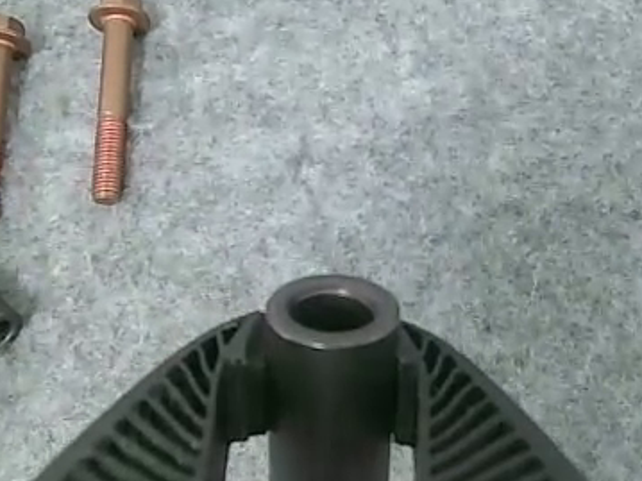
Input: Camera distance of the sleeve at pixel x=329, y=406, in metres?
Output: It's 0.122 m away.
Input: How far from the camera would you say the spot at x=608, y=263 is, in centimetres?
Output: Estimated at 23.7 cm.
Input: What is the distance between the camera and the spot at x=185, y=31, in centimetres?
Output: Roughly 29.2 cm.
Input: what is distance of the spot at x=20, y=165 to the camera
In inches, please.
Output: 11.2 in from the camera.
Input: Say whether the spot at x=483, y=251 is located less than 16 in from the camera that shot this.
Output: Yes
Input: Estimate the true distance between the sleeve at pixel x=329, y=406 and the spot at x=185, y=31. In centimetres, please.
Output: It comes to 20.4 cm.
